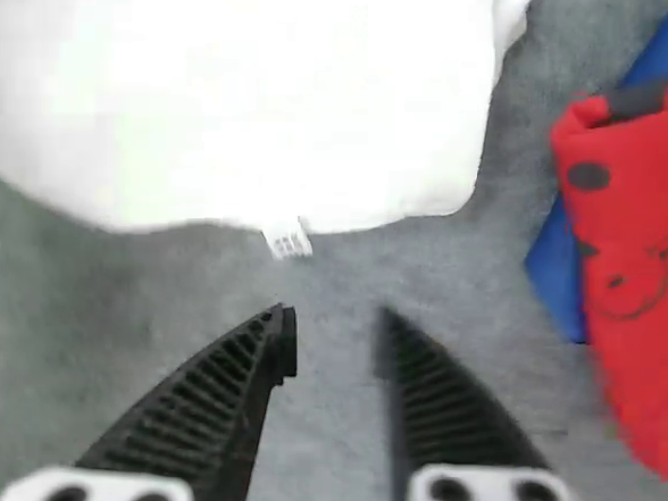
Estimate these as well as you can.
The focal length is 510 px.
Prompt: How much is the distance from the surface at (231, 403) to the surface at (67, 116)? Answer in millimeters. Roughly is fine. Reply in plain English.
Response: Roughly 130 mm.

Prompt: So how far away from us is the surface at (123, 464) in this picture? Answer in millimeters. Roughly is fine. Reply in plain English.
Response: 82 mm, roughly.

Prompt: Based on this photo, what's the distance between the surface at (635, 75) and the surface at (73, 93)? Answer in millimeters. Roughly is fine. Reply in plain English.
Response: ~179 mm

